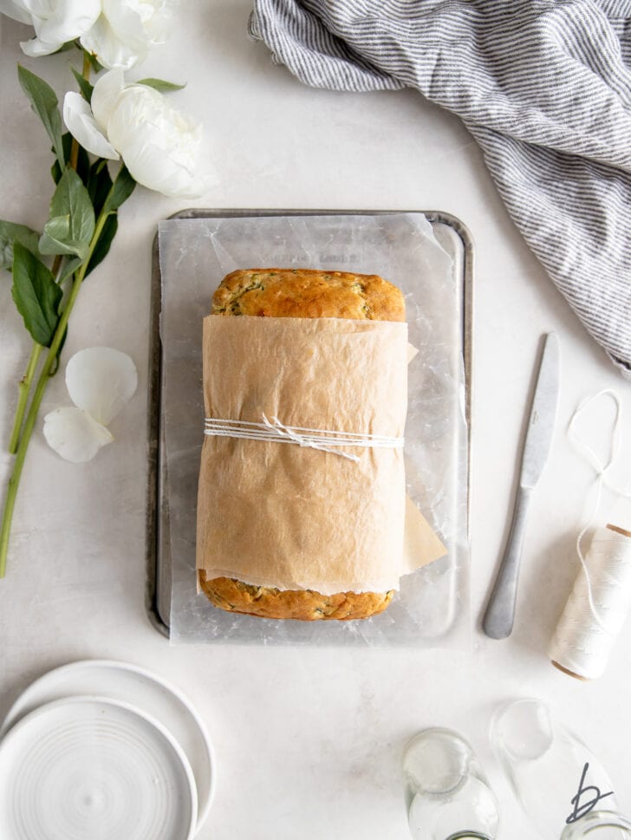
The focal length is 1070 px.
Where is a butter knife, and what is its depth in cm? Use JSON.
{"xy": [526, 486], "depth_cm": 76.9}
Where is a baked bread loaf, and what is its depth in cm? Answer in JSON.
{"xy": [302, 305], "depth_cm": 68.2}
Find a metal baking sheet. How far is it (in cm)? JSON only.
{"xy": [160, 479], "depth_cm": 77.7}
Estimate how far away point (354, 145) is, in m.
0.786
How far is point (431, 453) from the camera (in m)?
0.762
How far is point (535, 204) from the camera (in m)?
0.769
